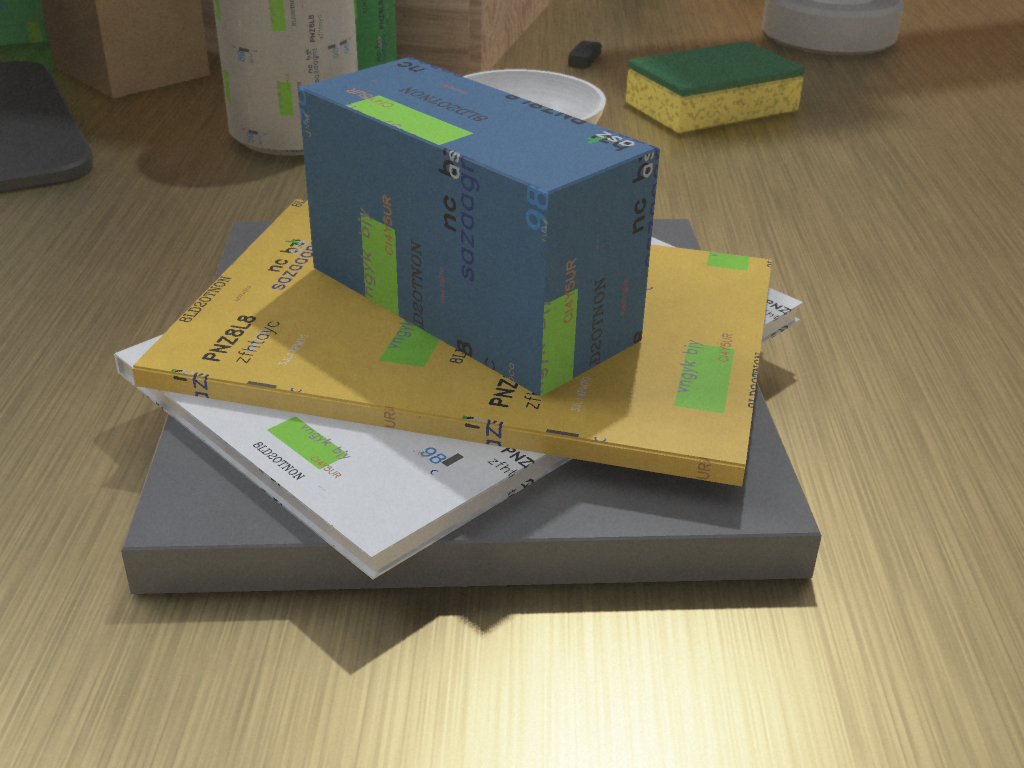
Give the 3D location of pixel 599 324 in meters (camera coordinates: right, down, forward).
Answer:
(0.034, -0.023, 0.439)

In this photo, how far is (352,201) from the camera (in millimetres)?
471

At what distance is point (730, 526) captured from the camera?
40.1cm

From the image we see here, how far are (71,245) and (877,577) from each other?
1.466 ft

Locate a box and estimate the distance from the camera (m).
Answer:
[481,217], 0.415 m

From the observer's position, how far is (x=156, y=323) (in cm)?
55.1

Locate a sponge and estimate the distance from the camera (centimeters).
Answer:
(713, 86), 76.1 centimeters

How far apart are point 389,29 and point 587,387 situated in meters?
0.460

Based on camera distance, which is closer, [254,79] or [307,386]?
[307,386]

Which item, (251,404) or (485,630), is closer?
(485,630)

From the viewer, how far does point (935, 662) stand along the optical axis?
14.92 inches

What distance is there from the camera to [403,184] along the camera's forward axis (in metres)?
0.441

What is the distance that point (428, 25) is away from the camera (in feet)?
2.750

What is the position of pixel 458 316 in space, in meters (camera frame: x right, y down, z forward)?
(-0.021, -0.027, 0.448)

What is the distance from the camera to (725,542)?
39.9cm

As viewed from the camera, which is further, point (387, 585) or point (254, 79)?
point (254, 79)

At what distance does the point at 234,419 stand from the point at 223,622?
3.19 inches

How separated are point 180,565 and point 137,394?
13.3cm

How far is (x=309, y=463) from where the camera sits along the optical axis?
1.346 ft
